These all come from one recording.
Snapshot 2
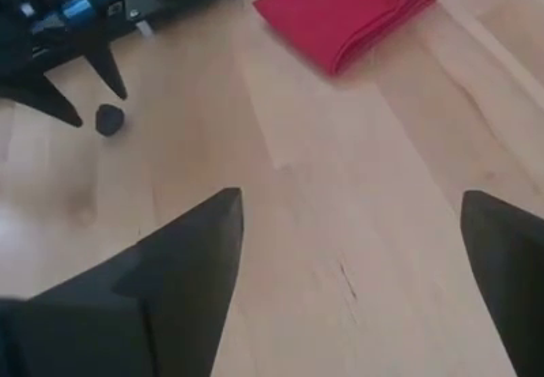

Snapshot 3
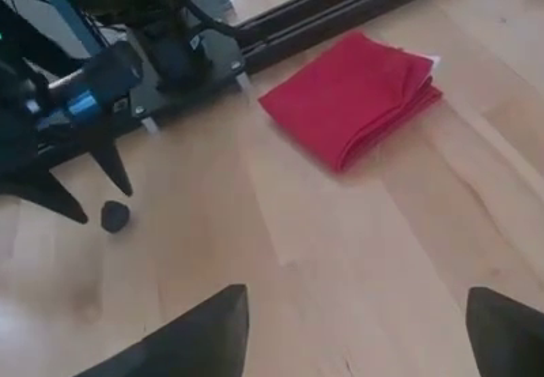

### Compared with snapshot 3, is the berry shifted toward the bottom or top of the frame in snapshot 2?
top

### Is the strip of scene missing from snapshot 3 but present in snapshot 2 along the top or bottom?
bottom

